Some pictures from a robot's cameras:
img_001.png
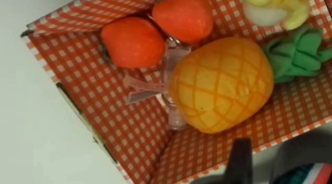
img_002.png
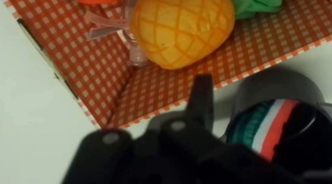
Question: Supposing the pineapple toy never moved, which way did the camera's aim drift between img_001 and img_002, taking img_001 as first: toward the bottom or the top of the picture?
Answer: The bottom

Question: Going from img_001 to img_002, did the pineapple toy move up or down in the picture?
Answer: Up

